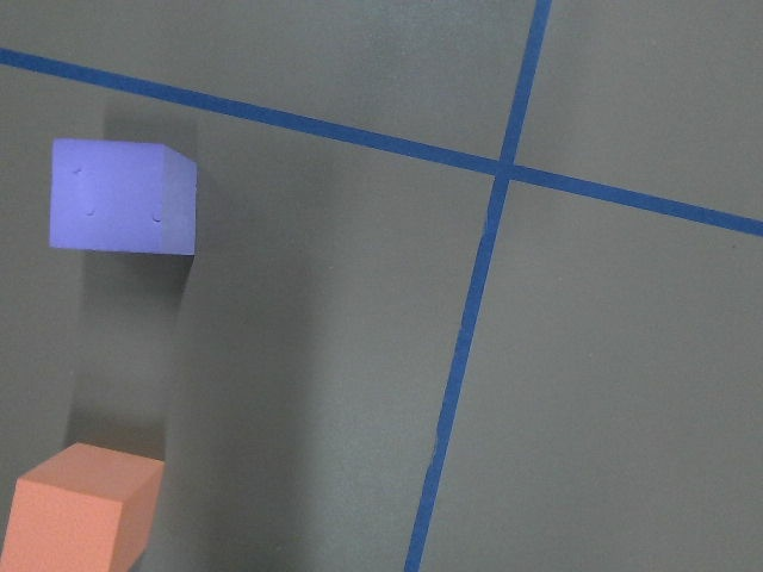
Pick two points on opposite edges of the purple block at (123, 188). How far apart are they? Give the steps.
True size ≈ 6.0 cm
Opposite edges: (121, 250), (126, 142)
Size in pixels = √((126 − 121)² + (250 − 142)²) = 108 px
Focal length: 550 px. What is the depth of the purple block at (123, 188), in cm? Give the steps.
Distance = focal length × true size / size in pixels = 550 × 6.0 / 108 = 30.6 cm
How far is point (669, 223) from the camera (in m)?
0.369
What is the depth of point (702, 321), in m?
0.372
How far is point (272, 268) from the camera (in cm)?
36.6
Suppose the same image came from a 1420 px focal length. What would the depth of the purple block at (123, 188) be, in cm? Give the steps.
Distance = focal length × true size / size in pixels = 1420 × 6.0 / 108 = 78.9 cm
